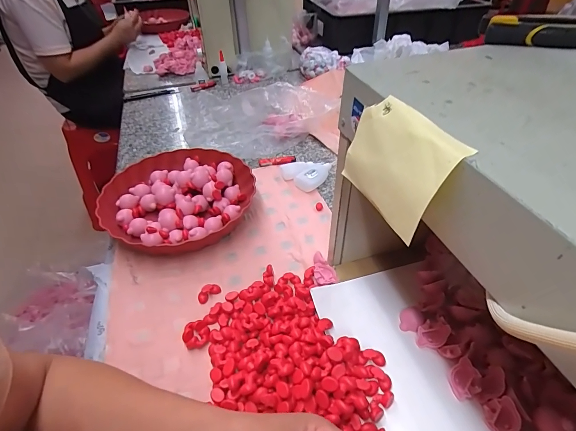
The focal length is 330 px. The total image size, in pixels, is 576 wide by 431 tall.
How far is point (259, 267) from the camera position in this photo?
47.4cm

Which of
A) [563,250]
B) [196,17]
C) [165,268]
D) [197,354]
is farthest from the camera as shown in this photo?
[196,17]

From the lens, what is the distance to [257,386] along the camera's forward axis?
13.14 inches

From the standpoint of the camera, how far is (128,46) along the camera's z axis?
125.2 cm

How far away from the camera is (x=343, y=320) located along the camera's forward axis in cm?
39.3

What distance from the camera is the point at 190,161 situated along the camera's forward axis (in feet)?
2.012

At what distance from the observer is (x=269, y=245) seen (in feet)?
1.678

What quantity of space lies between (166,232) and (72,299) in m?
0.794

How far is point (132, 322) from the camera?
0.412m

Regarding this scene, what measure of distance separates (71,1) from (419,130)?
1708 mm

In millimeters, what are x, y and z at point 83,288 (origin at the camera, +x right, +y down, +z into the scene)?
(-683, 243, 1086)

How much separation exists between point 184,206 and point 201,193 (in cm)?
4.9

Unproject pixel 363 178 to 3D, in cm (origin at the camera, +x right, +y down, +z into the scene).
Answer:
(5.9, -2.9, 25.5)

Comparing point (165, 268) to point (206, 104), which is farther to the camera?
point (206, 104)

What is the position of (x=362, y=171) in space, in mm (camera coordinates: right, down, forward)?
(59, -35, 257)

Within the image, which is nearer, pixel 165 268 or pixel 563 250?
pixel 563 250

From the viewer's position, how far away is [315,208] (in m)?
0.557

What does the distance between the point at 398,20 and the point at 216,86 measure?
611 millimetres

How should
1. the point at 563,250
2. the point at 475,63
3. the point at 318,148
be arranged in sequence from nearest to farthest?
the point at 563,250
the point at 475,63
the point at 318,148

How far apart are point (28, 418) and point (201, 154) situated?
0.452m

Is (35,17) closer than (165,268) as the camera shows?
No

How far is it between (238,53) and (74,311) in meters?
0.923

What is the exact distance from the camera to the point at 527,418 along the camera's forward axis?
0.301m
